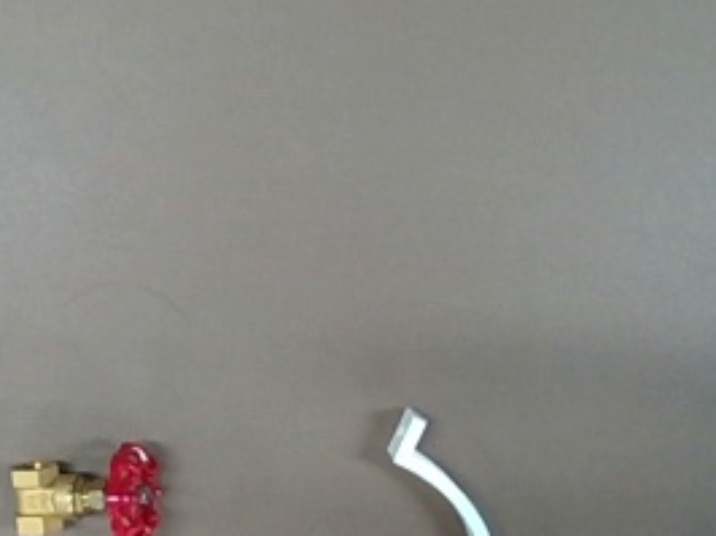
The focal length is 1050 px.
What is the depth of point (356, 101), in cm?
52.0
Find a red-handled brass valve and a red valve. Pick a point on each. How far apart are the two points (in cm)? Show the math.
Red-handled brass valve: at (55, 496), depth ≈ 51.7 cm
Red valve: at (133, 478), depth ≈ 50.3 cm
Offset across the image ≈ 4.1 cm
Depth offset = 51.7 - 50.3 = 1.4 cm
Straight-line distance = √(offset across the image² + depth offset²) = √(4.1² + 1.4²) = 4.3 cm
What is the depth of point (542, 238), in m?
0.528
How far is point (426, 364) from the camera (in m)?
0.535
